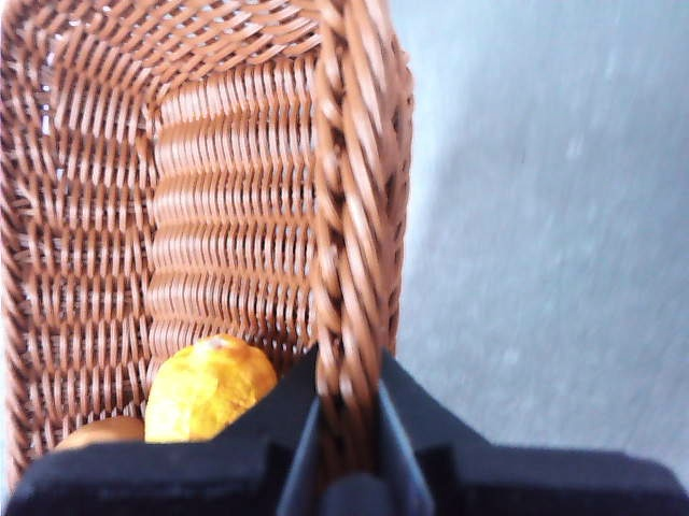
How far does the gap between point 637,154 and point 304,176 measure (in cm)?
32.3

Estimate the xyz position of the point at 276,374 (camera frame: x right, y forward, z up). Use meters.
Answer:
(-0.025, 0.161, -0.039)

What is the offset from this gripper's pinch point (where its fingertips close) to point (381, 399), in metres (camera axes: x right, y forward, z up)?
(0.006, -0.037, -0.003)

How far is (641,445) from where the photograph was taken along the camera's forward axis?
1.032ft

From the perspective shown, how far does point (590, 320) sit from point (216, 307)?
279 millimetres

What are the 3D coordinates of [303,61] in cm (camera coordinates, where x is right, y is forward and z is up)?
(-1.9, 18.3, 7.3)

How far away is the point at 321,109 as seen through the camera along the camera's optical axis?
0.104 m

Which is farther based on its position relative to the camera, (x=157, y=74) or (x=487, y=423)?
(x=487, y=423)

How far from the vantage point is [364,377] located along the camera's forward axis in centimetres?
10.1

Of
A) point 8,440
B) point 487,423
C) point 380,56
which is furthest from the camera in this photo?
point 487,423

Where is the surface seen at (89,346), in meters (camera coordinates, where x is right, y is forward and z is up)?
(-0.113, 0.210, -0.039)

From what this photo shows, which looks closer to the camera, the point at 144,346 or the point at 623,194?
the point at 144,346

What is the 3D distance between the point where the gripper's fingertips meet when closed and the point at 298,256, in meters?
0.053

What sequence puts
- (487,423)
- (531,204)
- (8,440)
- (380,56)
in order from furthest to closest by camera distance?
1. (531,204)
2. (487,423)
3. (8,440)
4. (380,56)

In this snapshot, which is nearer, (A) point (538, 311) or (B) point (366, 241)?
(B) point (366, 241)

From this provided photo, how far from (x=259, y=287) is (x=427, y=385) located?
24.2cm

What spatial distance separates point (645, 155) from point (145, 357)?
0.382m

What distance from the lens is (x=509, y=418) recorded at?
0.353 m

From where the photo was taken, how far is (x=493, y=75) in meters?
0.474

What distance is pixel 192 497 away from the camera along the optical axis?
0.175ft

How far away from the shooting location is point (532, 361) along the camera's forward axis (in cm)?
36.1

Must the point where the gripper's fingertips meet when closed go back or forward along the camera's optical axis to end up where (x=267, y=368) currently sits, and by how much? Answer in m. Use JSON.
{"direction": "forward", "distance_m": 0.024}

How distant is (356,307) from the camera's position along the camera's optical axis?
9.9cm

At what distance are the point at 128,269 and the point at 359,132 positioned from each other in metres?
0.162

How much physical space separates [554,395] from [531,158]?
0.200 metres

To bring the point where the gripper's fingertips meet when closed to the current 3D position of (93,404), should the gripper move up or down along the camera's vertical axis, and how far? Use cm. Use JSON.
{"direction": "down", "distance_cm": 3.8}

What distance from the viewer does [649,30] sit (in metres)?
0.420
